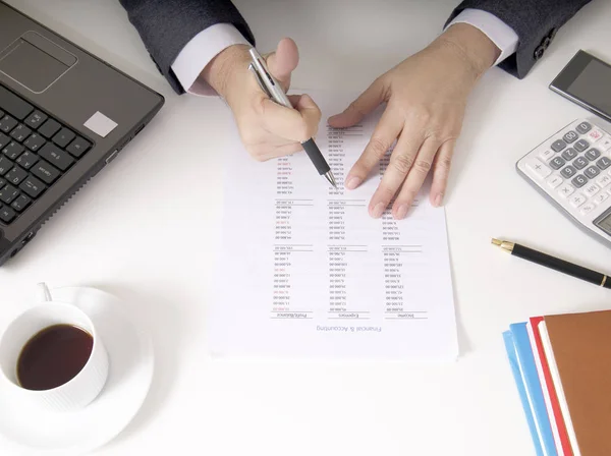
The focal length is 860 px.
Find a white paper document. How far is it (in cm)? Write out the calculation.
Location: (327, 262)
Edges: (225, 196), (457, 347)
Size in the image = sqrt((457 - 225)^2 + (347 - 196)^2) = 277 px
Real size ≈ 24.1 cm
Depth = focal length * real size / size in the image = 860 * 24.1 / 277 = 74.8 cm
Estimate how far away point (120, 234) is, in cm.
76.6
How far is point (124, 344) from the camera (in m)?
0.706
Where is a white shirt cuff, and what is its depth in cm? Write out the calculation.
Location: (204, 56)
Edges: (181, 84), (230, 23)
Size in the image = sqrt((230 - 181)^2 + (84 - 23)^2) = 78 px
Real size ≈ 7.5 cm
Depth = focal length * real size / size in the image = 860 * 7.5 / 78 = 82.7 cm
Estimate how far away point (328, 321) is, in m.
0.723
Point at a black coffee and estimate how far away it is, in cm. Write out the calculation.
Location: (54, 356)
Edges: (19, 381), (89, 333)
Size in the image = sqrt((89 - 19)^2 + (381 - 333)^2) = 85 px
Real size ≈ 6.6 cm
Depth = focal length * real size / size in the image = 860 * 6.6 / 85 = 66.8 cm
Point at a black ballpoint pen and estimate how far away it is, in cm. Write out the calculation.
Location: (285, 102)
Edges: (248, 51), (336, 187)
Size in the image = sqrt((336 - 248)^2 + (187 - 51)^2) = 162 px
Real size ≈ 13.9 cm
Depth = focal length * real size / size in the image = 860 * 13.9 / 162 = 73.8 cm
